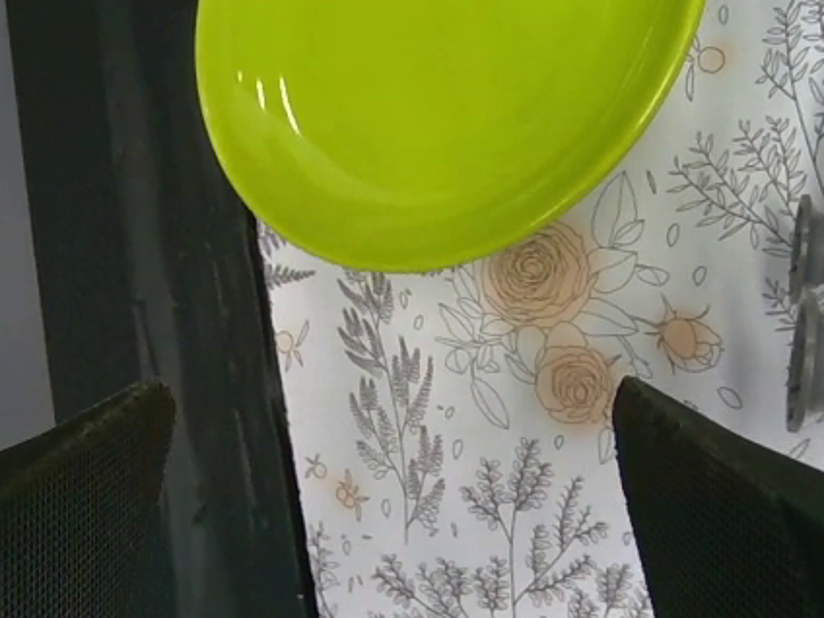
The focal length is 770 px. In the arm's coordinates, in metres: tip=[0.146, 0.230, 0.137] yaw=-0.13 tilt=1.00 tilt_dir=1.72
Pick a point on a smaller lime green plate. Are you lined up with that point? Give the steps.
Smaller lime green plate: pixel (449, 10)
Spot straight below the gripper: (540, 374)
Gap right in the picture ≈ -0.009 m
Gap up in the picture ≈ 0.105 m
Picture right, in the arm's axes = (cos(yaw), sin(yaw)) = (cos(-0.13), sin(-0.13)) = (0.992, -0.130)
Picture up, in the arm's axes = (-sin(yaw), cos(yaw)) = (0.130, 0.992)
Move = gap right * picture right + gap up * picture up = -0.009 * (0.992, -0.130) + 0.105 * (0.130, 0.992) = (0.005, 0.105) m
Goal = tip + move = (0.146, 0.230) + (0.005, 0.105) = (0.151, 0.335) m
Length of the move = sqrt(0.005^2 + 0.105^2) = 0.105 m
Lined up (within 0.02 m)? 0.105 >= 0.02, so no
